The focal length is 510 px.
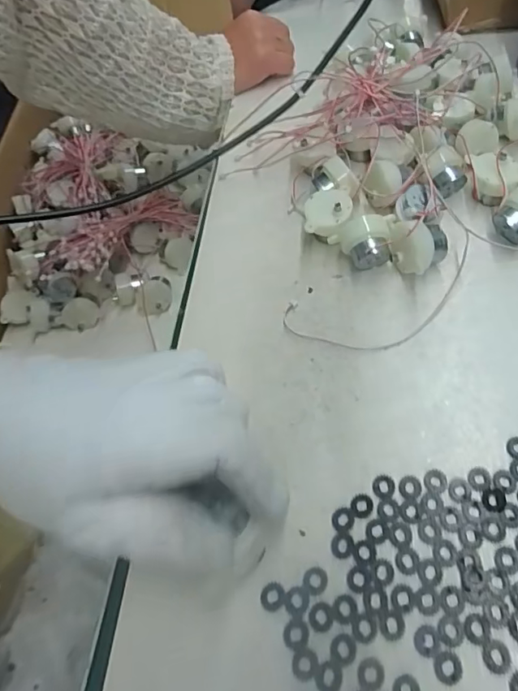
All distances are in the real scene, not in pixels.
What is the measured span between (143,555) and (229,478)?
0.045 metres

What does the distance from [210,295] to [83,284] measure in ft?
0.831

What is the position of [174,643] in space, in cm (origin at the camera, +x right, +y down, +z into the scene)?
(-3.0, 11.5, 24.5)

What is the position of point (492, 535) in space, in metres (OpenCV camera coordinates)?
(0.105, 0.081, 0.233)

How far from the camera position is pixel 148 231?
551 mm

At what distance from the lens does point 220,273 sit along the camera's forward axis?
0.339 metres

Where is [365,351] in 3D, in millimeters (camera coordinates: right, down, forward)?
(63, 1, 289)

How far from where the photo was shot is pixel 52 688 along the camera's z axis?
0.347 m

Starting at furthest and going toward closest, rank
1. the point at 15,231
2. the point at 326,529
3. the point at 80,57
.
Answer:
the point at 15,231 > the point at 80,57 > the point at 326,529

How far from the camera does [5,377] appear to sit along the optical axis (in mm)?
254

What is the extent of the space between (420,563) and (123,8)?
40.3cm

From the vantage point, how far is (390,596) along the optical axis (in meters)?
0.234

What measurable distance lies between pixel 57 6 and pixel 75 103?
3.08 inches

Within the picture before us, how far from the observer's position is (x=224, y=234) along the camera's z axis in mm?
357

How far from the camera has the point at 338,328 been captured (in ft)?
0.986

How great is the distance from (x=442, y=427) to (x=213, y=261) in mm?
180

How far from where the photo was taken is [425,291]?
0.299 meters

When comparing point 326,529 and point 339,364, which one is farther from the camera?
point 339,364

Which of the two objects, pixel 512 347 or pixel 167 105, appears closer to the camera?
pixel 512 347

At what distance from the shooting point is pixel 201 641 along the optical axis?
0.800ft

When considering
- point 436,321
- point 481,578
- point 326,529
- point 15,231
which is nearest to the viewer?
point 481,578

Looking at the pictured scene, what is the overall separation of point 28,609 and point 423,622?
10.29 inches

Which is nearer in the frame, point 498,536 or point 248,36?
point 498,536
